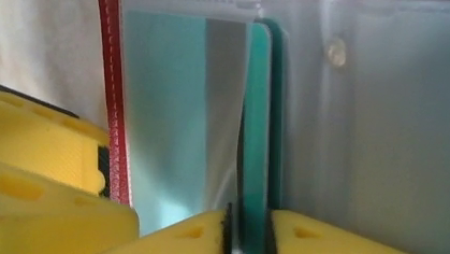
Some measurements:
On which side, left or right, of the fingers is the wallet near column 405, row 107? right
